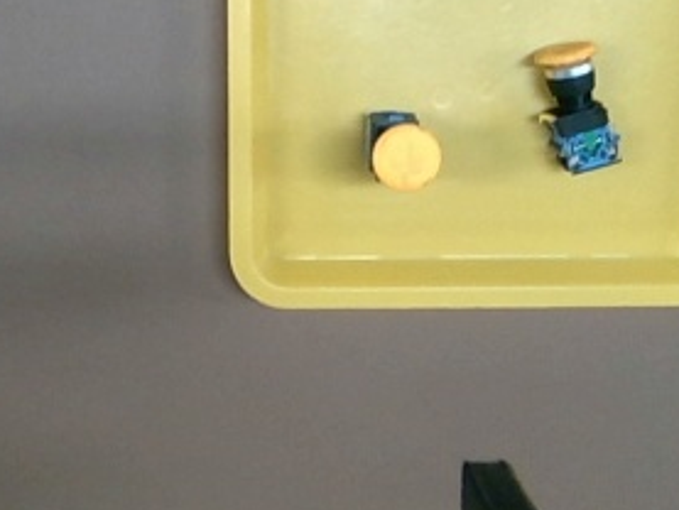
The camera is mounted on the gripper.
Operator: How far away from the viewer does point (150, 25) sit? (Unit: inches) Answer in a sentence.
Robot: The z-distance from the camera to point (150, 25) is 22.8 in.
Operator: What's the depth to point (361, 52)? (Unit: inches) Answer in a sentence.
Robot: Point (361, 52) sits 23.5 in from the camera.
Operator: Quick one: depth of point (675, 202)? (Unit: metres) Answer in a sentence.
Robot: From where the picture was taken, point (675, 202) is about 0.645 m away.
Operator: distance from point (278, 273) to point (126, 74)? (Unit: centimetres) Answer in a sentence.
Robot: The 3D distance between point (278, 273) and point (126, 74) comes to 16.0 cm.
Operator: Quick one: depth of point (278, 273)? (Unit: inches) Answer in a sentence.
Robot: From the viewpoint of this photo, point (278, 273) is 24.2 in away.
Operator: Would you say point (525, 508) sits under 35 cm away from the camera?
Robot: Yes
